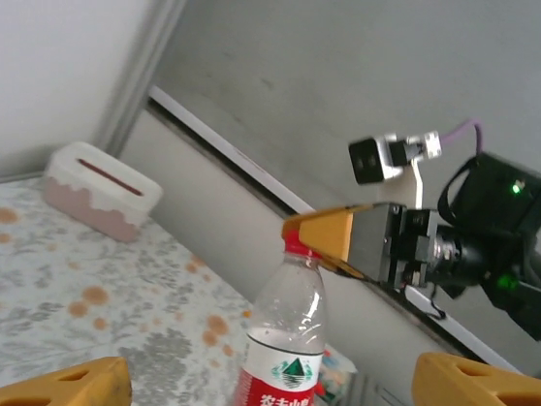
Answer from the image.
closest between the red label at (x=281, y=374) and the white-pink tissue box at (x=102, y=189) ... The red label.
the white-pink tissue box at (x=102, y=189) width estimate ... 187 mm.
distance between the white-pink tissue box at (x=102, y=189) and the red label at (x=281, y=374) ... 526 mm.
